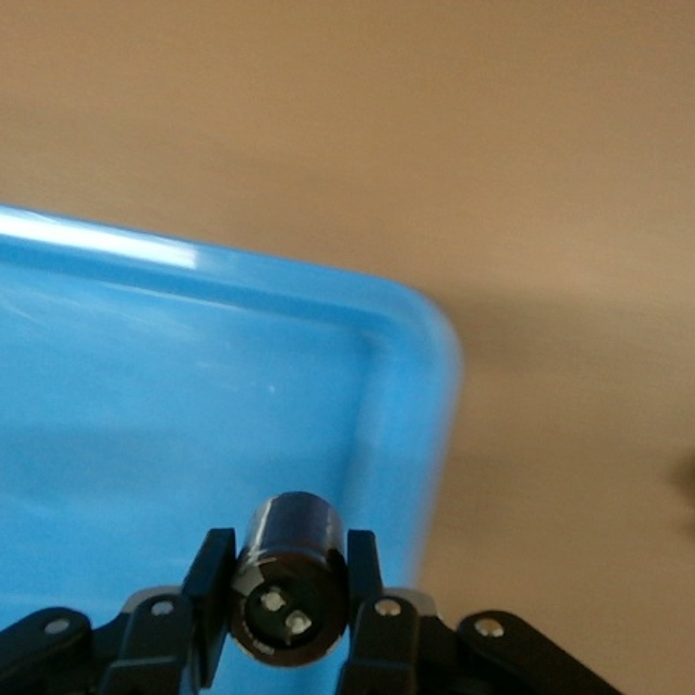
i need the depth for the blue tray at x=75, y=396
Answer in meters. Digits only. 0.259
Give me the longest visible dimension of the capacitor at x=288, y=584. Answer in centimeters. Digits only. 4.5
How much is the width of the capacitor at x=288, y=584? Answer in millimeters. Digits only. 27
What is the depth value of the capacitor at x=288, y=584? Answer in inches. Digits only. 5.3
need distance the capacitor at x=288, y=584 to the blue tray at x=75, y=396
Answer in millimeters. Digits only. 166
